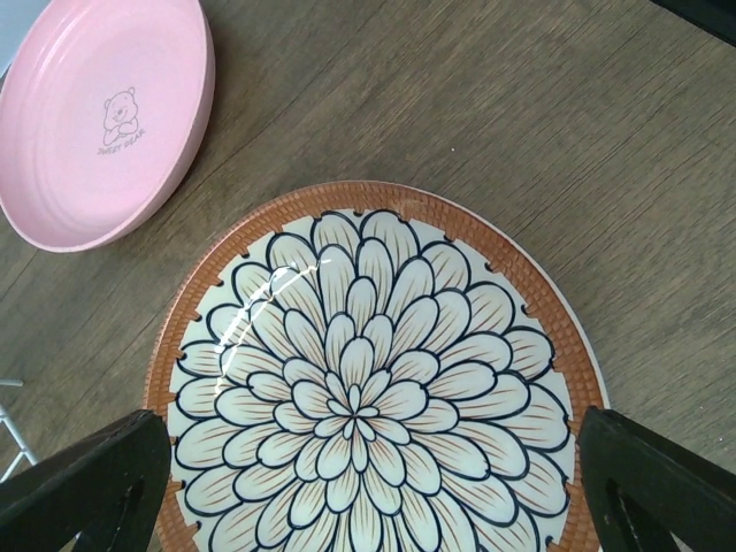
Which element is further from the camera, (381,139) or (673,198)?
(381,139)

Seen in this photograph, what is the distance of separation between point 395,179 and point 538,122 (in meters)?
0.07

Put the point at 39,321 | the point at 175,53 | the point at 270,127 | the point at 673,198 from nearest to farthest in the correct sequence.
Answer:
the point at 673,198
the point at 270,127
the point at 175,53
the point at 39,321

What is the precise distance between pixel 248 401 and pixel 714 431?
197 millimetres

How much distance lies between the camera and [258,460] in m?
0.22

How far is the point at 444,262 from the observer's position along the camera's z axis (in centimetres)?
18.8

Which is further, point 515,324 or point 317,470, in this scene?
point 317,470

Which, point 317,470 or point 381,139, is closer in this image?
point 317,470

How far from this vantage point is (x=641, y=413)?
0.17 metres

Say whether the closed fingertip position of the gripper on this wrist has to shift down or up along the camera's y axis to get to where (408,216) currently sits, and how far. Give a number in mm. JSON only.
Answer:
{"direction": "up", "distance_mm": 59}

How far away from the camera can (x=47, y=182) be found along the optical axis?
32.1 cm

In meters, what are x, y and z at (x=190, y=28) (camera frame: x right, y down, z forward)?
(-0.109, -0.154, 0.277)

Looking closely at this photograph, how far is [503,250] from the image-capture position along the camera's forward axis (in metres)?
0.16

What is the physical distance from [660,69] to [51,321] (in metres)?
0.39

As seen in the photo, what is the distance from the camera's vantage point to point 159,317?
275 mm

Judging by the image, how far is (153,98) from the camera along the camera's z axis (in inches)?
11.69

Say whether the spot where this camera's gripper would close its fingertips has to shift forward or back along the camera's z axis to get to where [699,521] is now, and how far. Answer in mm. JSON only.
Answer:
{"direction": "back", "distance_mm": 34}

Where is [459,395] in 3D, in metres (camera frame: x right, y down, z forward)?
(0.039, 0.050, 0.188)

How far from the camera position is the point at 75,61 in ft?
1.08

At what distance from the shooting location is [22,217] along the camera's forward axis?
301 mm

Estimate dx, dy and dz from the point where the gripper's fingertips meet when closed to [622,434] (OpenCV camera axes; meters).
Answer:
(0.044, -0.006, -0.017)

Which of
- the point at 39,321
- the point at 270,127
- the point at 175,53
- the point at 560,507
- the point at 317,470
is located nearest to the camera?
the point at 560,507

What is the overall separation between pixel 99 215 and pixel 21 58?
14.6cm

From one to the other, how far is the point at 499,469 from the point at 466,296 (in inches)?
2.74

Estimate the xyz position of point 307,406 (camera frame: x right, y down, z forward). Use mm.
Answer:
(-28, 63, 217)

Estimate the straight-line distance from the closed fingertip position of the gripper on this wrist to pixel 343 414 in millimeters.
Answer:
119

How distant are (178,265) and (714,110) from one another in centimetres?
27.7
